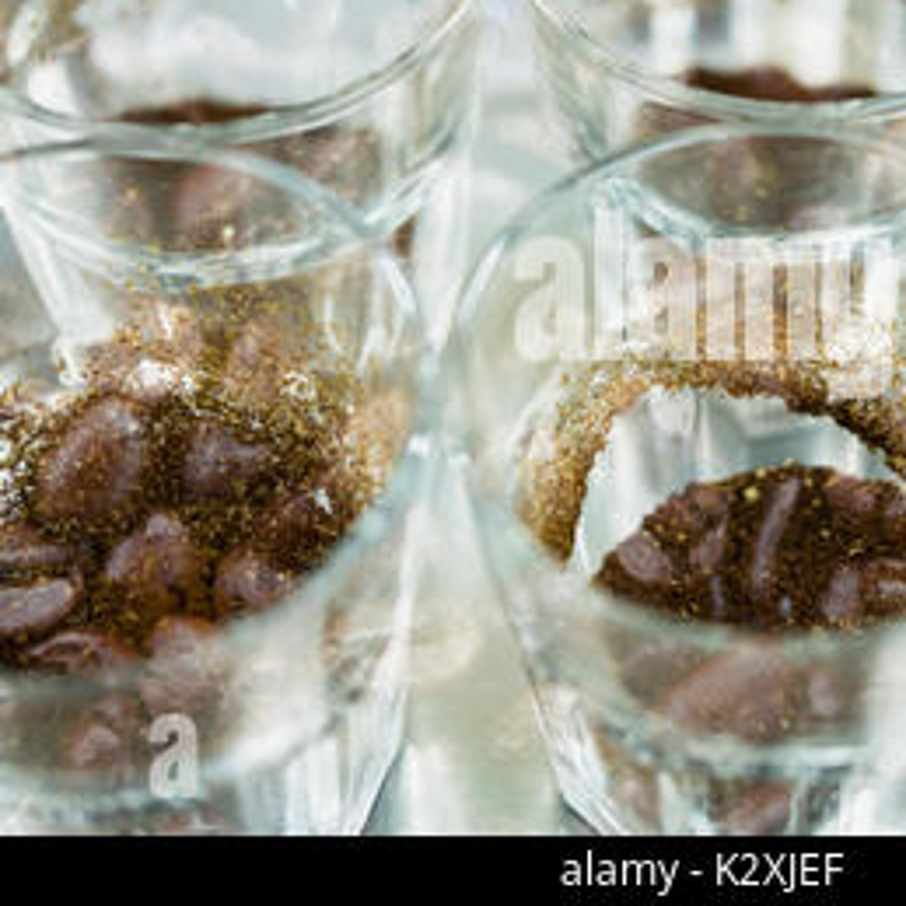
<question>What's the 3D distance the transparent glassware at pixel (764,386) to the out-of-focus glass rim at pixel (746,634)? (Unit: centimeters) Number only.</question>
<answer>6.2</answer>
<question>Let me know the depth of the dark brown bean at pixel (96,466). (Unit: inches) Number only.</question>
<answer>13.4</answer>
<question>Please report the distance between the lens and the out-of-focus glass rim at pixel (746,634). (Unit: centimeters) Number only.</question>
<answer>29.5</answer>
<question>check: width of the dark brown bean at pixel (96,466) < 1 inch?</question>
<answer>Yep.</answer>
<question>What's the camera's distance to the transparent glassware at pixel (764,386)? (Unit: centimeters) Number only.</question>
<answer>35.4</answer>
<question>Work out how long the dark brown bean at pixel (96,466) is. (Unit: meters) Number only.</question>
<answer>0.015</answer>
